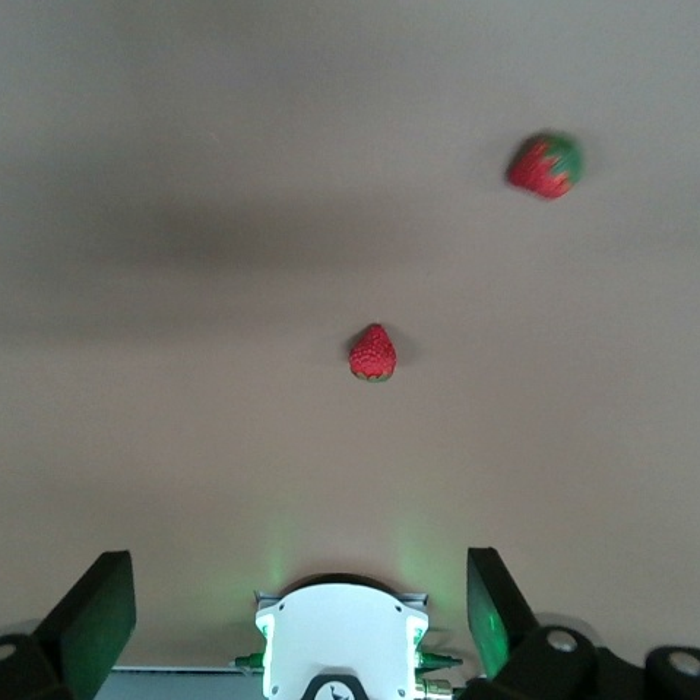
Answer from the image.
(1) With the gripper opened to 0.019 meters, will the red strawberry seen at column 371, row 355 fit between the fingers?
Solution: no
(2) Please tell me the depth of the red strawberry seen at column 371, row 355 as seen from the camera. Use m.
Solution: Measured from the camera, the red strawberry seen at column 371, row 355 is 0.379 meters away.
